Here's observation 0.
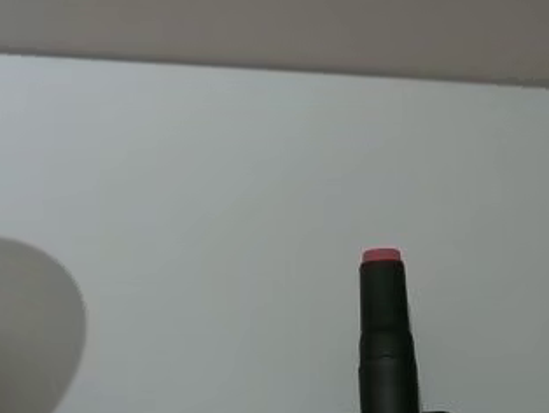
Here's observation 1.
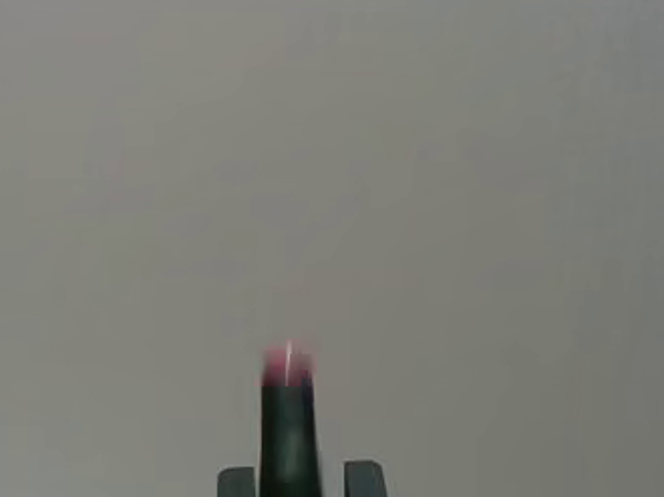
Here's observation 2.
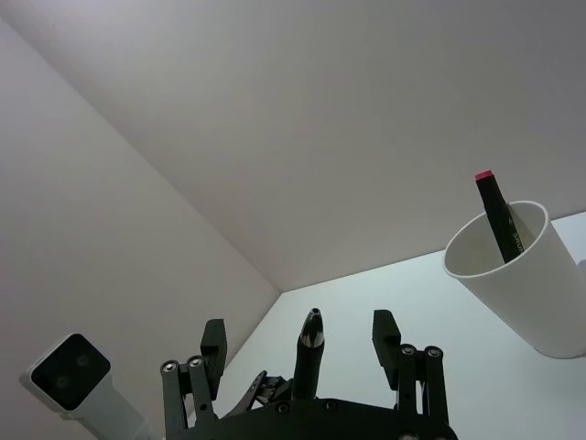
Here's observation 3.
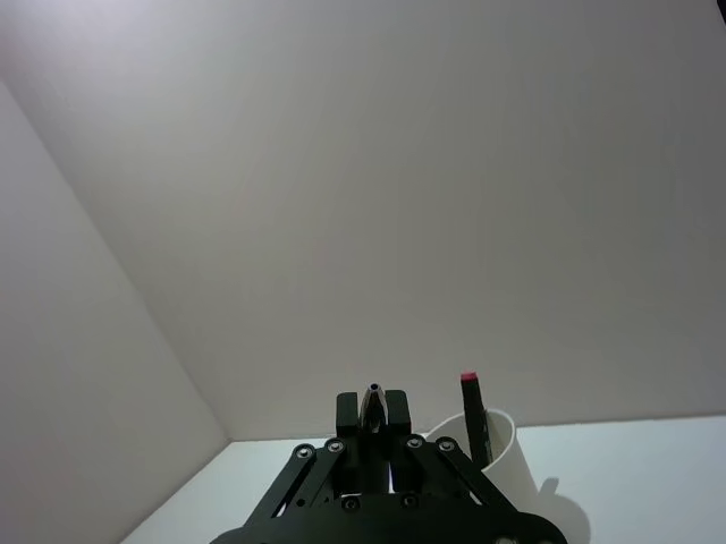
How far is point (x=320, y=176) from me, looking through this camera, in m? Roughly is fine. 0.52 meters
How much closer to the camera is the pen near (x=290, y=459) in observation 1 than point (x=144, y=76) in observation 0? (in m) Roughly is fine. 0.15 meters
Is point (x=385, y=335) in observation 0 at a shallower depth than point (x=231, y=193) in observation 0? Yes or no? Yes
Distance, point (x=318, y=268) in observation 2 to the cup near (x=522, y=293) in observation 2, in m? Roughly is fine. 0.54 meters
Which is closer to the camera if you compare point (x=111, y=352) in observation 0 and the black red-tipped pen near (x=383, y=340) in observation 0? The black red-tipped pen near (x=383, y=340) in observation 0
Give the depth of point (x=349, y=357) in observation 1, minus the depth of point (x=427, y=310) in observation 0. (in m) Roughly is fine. 0.10 meters
